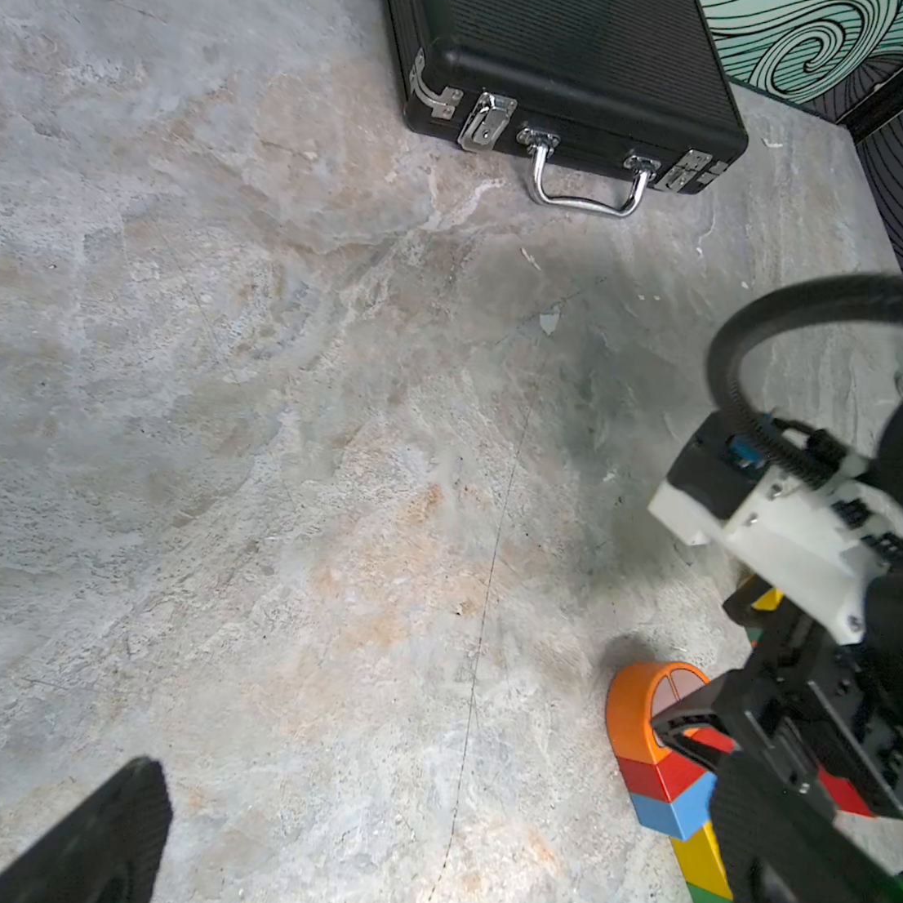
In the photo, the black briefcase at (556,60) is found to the right of the gripper.
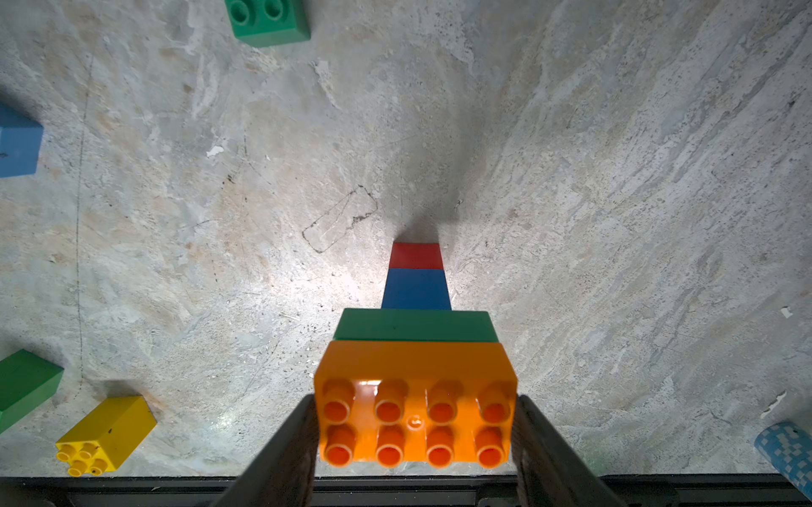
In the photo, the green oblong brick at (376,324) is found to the left of the gripper.
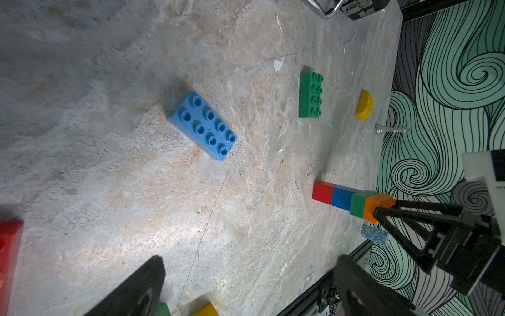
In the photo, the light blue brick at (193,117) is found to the left of the gripper.
